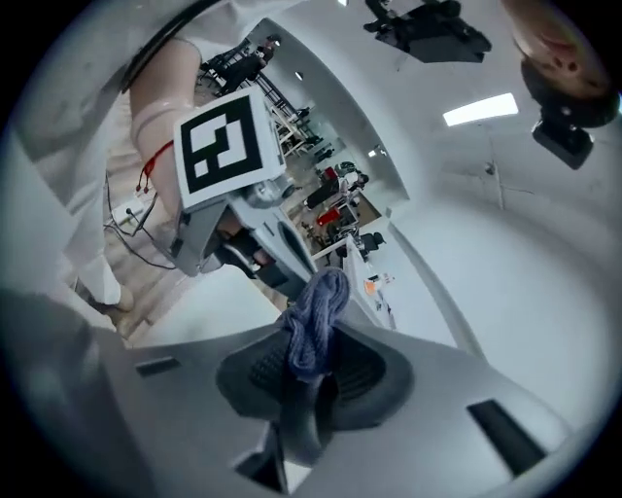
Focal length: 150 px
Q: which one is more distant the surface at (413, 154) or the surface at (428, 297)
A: Comparing the surface at (428, 297) and the surface at (413, 154), the more distant object is the surface at (413, 154).
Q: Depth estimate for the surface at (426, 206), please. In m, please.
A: Measured from the camera, the surface at (426, 206) is 2.53 m away.
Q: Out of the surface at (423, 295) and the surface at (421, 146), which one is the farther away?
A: Between the surface at (423, 295) and the surface at (421, 146), the object deeper in the scene is the surface at (421, 146).
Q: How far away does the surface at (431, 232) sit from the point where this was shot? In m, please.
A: The depth of the surface at (431, 232) is 1.98 m.
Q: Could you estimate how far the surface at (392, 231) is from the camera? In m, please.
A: From the viewpoint of this photo, the surface at (392, 231) is 2.89 m away.
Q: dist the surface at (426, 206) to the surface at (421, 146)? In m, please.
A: The surface at (426, 206) and the surface at (421, 146) are 1.48 m apart.
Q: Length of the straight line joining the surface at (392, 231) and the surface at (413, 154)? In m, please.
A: Going straight from the surface at (392, 231) to the surface at (413, 154) covers 1.92 m.
